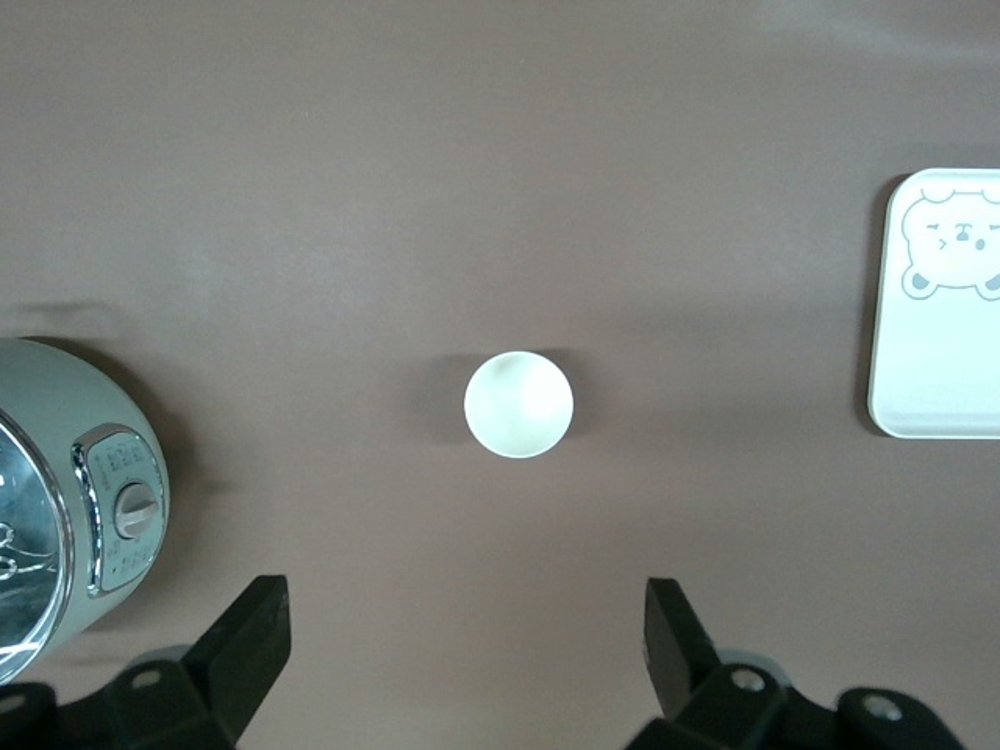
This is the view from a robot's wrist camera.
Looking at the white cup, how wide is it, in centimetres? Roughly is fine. Approximately 8 centimetres
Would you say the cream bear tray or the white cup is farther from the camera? The cream bear tray
